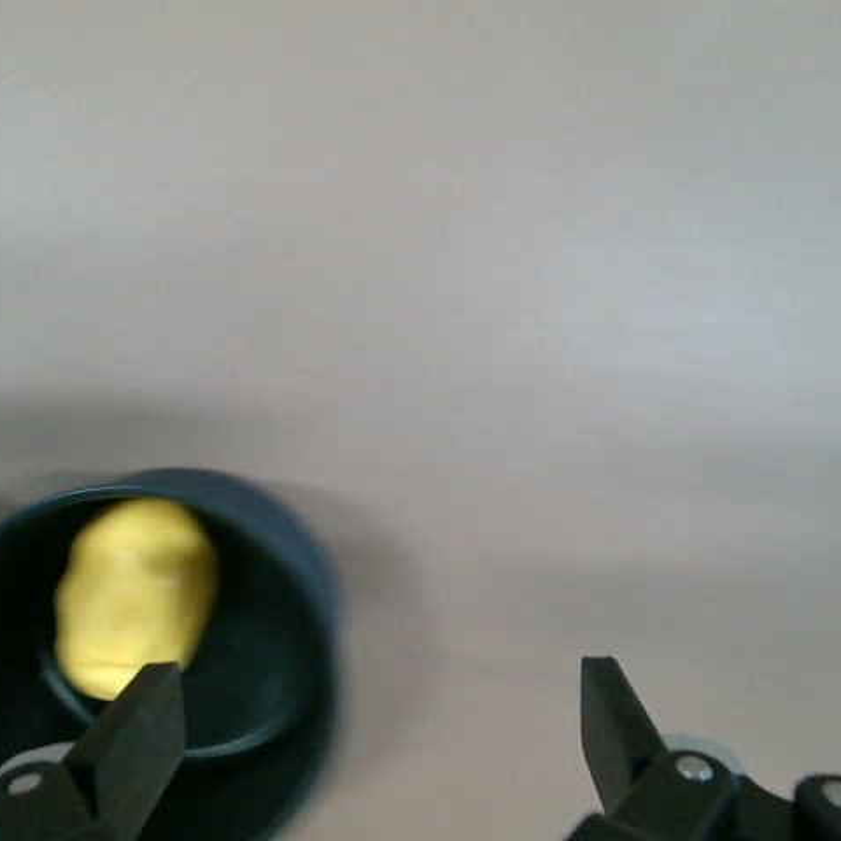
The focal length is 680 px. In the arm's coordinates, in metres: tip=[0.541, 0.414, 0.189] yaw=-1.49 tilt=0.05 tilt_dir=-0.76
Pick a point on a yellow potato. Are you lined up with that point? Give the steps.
Yellow potato: pixel (135, 594)
Going straight down, the gripper lands at: (387, 511)
Gap right in the image ≈ -0.107 m
Gap up in the image ≈ -0.022 m
Image right, in the arm's axes = (cos(yaw), sin(yaw)) = (cos(-1.49), sin(-1.49)) = (0.081, -0.997)
Image up, in the arm's axes = (-sin(yaw), cos(yaw)) = (0.997, 0.081)
Move = gap right · image right + gap up · image up = -0.107 · (0.081, -0.997) + (-0.022) · (0.997, 0.081) = (-0.031, 0.105) m
Target = tip + move = (0.541, 0.414) + (-0.031, 0.105) = (0.510, 0.519) m
Length of the move = √((-0.031)² + 0.105²) = 0.109 m
Lined up (within 0.02 m)? 0.109 ≥ 0.02, so no
